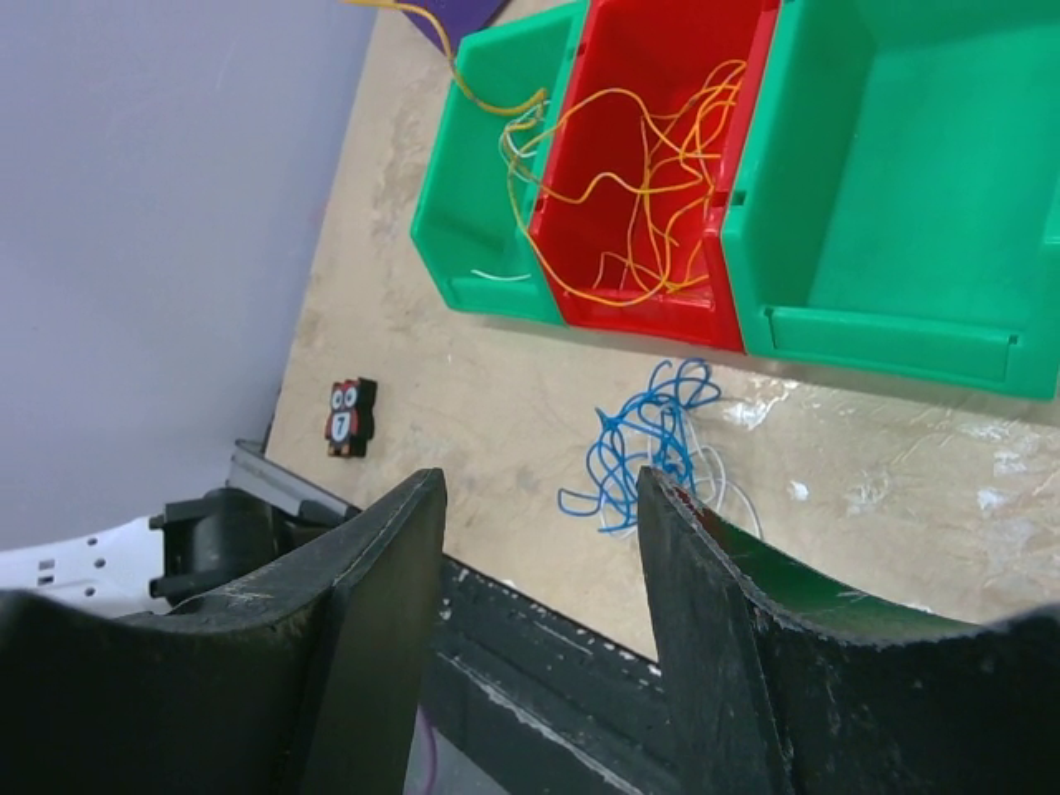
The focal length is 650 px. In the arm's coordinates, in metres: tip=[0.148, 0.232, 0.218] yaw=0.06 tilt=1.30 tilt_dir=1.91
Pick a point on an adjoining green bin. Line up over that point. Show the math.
Adjoining green bin: pixel (891, 232)
Where the gripper would land: (862, 549)
Offset right in the picture ≈ 0.037 m
Offset up in the picture ≈ 0.141 m
Picture right, in the arm's axes = (cos(yaw), sin(yaw)) = (cos(0.06), sin(0.06)) = (0.998, 0.060)
Picture up, in the arm's axes = (-sin(yaw), cos(yaw)) = (-0.060, 0.998)
Move = offset right × picture right + offset up × picture up = 0.037 × (0.998, 0.060) + 0.141 × (-0.060, 0.998) = (0.028, 0.143) m
Target = tip + move = (0.148, 0.232) + (0.028, 0.143) = (0.176, 0.375) m
Distance to move = √(0.028² + 0.143²) = 0.146 m
Lined up before the move (within 0.02 m)? 0.146 ≥ 0.02, so no
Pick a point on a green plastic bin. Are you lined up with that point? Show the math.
Green plastic bin: pixel (466, 231)
Where the gripper would land: (862, 549)
Offset right in the picture ≈ -0.216 m
Offset up in the picture ≈ 0.232 m
Picture right, in the arm's axes = (cos(yaw), sin(yaw)) = (cos(0.06), sin(0.06)) = (0.998, 0.060)
Picture up, in the arm's axes = (-sin(yaw), cos(yaw)) = (-0.060, 0.998)
Move = offset right × picture right + offset up × picture up = -0.216 × (0.998, 0.060) + 0.232 × (-0.060, 0.998) = (-0.229, 0.219) m
Target = tip + move = (0.148, 0.232) + (-0.229, 0.219) = (-0.081, 0.451) m
Distance to move = √((-0.229)² + 0.219²) = 0.317 m
Lined up (within 0.02 m)? 0.317 ≥ 0.02, so no
